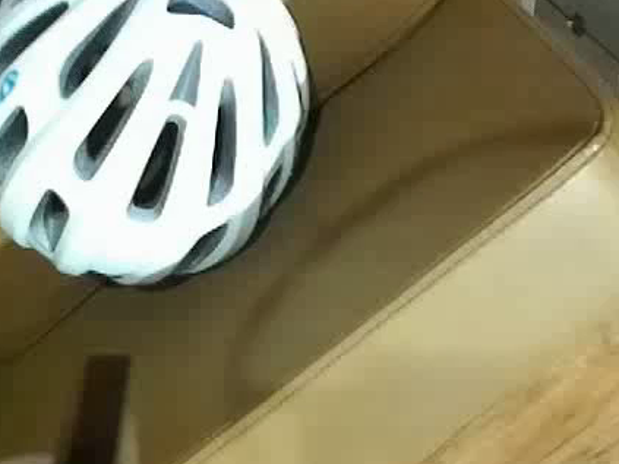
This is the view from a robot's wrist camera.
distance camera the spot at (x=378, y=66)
Approximately 72.5 cm.
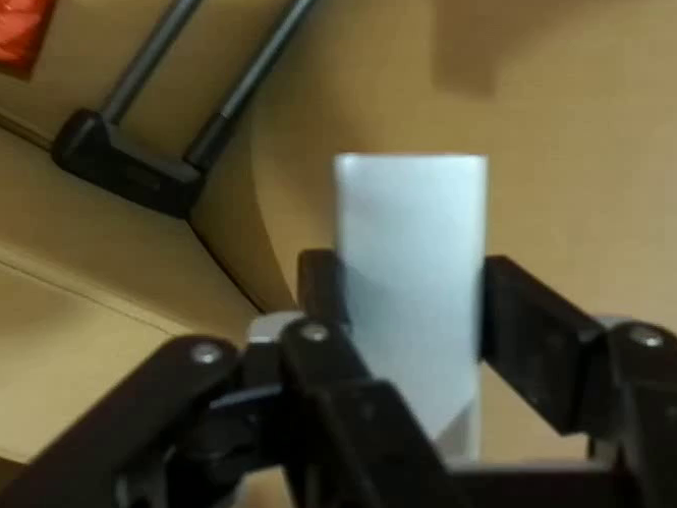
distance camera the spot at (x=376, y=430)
Approximately 9.6 cm.
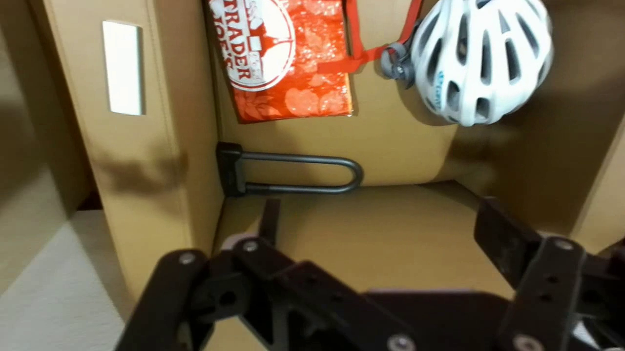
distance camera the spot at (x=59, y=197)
Approximately 103.0 cm.
